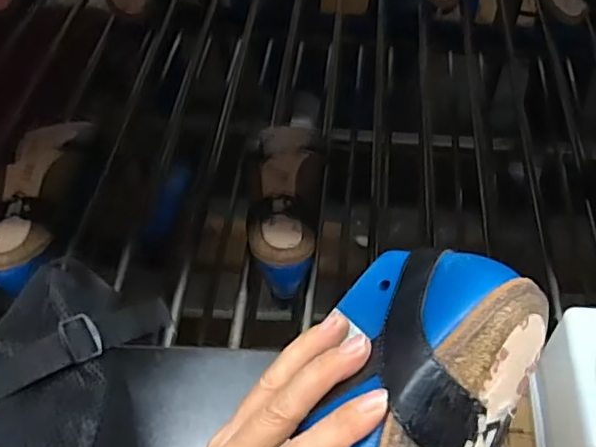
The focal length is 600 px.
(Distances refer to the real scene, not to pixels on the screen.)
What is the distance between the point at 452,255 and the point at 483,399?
6.9cm

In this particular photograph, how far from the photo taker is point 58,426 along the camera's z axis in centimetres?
41.3

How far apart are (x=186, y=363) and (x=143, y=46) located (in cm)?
58.0

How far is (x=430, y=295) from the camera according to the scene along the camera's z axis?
9.98 inches

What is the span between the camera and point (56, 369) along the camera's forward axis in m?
0.42

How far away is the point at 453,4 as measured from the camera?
0.95 meters

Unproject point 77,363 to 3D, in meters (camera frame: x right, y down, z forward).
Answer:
(-0.146, 0.096, 0.427)

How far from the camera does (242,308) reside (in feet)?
2.00

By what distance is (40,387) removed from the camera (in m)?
0.42

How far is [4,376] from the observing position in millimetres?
430

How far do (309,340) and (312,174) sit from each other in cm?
39.6

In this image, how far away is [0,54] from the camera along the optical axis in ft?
3.02

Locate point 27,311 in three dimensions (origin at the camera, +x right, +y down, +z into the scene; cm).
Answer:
(-18.5, 6.3, 44.8)

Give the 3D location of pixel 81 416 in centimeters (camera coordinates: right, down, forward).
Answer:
(-14.2, 13.1, 42.3)

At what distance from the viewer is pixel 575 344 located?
0.39 m
